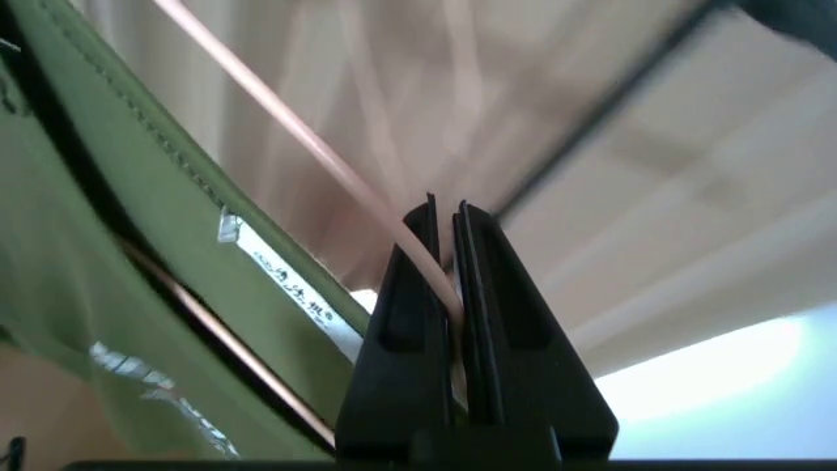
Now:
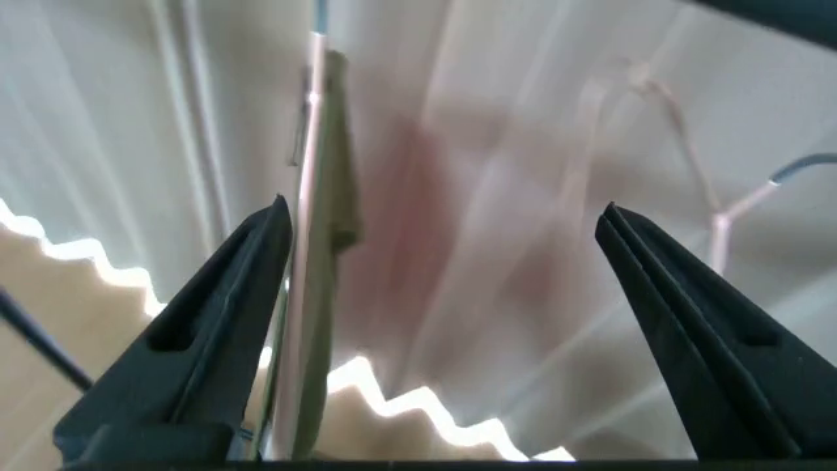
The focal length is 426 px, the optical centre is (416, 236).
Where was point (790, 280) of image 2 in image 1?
[581, 130]
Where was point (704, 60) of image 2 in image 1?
out of view
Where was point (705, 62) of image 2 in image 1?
out of view
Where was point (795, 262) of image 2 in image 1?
[583, 112]
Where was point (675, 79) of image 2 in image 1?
out of view
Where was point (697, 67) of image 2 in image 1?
out of view
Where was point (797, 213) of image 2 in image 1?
[582, 66]
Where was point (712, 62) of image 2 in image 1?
out of view
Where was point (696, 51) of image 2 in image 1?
out of view
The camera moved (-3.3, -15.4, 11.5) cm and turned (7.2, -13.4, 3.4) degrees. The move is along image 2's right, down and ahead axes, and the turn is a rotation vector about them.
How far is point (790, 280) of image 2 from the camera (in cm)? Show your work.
Same point in image 1: (581, 130)
Lens distortion: small
With the camera's turn undone = (581, 130) rotated by (-7.2, 13.4, -3.4) degrees = (697, 162)
Disparity in y = 162 - 280 = -118 px
Pixels from centre = 162 - 236 = -74 px
Depth = (focal length * move down - pixels from centre * move ahead) / disparity = (426 * (-15.4) - (-74) * 11.5) / (-118) = (-6560.4 - (-851)) / (-118) = -5709.4 / (-118) = 48.4 cm
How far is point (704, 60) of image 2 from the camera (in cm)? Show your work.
Same point in image 1: out of view, so can't triangulate
Depth ~ 32.4 cm
